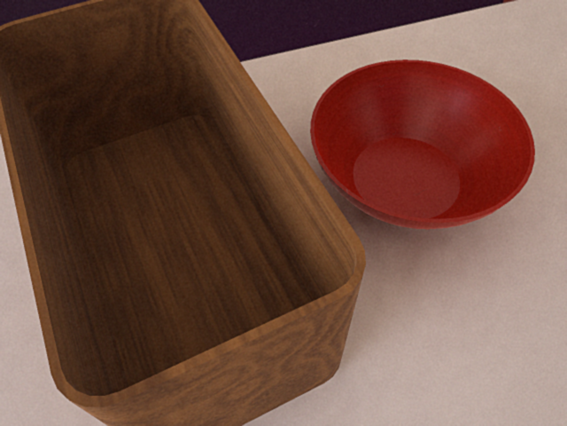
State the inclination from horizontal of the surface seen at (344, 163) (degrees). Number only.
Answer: 49
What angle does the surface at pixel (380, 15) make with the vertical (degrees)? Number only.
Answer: 0
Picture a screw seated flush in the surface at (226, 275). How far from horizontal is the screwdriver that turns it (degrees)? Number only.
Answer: 90
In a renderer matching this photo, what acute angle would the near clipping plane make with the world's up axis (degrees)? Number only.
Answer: 56
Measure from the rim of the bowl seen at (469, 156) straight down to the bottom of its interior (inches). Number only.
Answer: 1.6
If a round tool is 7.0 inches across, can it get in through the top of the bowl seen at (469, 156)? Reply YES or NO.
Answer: NO.
